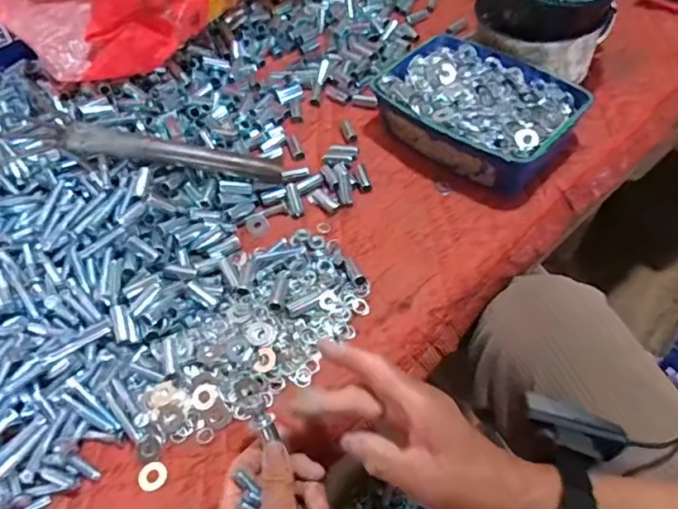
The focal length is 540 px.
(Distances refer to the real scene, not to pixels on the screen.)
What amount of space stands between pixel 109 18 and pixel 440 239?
17.38 inches

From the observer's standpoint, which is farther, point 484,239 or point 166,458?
point 484,239

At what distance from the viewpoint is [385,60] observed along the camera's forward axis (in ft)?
2.304

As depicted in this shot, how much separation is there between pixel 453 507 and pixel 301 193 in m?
0.356

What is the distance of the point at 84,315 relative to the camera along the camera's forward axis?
48.4cm

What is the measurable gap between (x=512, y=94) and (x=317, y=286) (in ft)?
0.965

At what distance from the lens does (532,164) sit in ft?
1.707

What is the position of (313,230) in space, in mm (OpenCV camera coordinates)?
(-26, -25, 559)

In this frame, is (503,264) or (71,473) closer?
(71,473)

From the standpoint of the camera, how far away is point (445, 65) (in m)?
0.613

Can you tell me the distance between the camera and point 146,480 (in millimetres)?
419

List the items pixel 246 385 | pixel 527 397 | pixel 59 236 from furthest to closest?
pixel 59 236 → pixel 246 385 → pixel 527 397

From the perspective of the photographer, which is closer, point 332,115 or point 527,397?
point 527,397

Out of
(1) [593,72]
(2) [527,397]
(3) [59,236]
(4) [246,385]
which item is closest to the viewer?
(2) [527,397]

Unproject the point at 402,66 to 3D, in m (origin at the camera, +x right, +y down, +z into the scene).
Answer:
(0.071, -0.212, 0.612)

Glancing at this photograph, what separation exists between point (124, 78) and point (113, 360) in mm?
342

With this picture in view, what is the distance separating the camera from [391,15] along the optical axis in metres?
0.774

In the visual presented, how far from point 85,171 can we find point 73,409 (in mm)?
246

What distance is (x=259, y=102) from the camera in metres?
0.671

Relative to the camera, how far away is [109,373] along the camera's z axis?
460 mm

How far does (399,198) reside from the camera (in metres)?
0.577

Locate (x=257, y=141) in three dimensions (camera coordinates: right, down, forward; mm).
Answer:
(-96, -132, 636)

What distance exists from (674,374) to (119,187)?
2.862 feet
